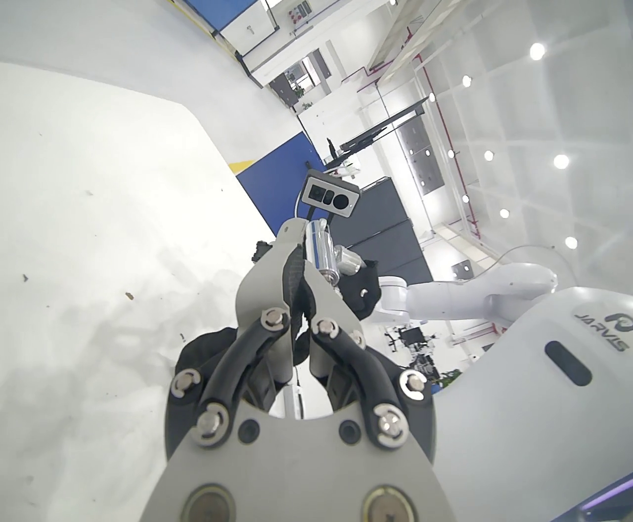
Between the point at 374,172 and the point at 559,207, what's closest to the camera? The point at 559,207.
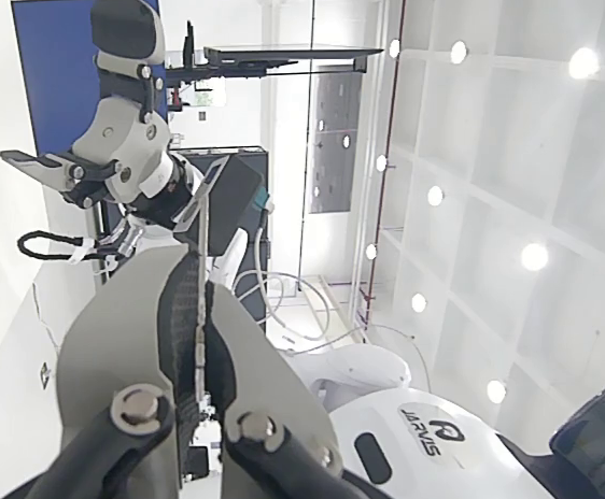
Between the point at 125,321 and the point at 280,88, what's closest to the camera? The point at 125,321.
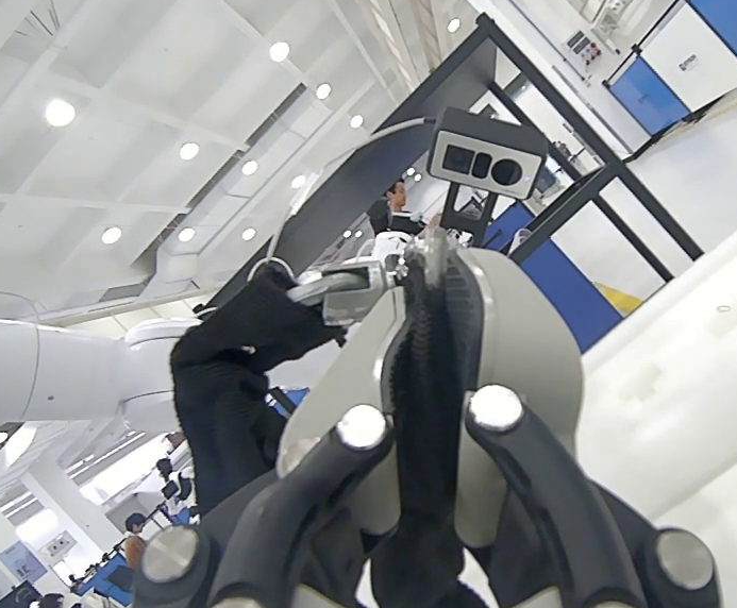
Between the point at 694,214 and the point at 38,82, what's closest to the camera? The point at 694,214.
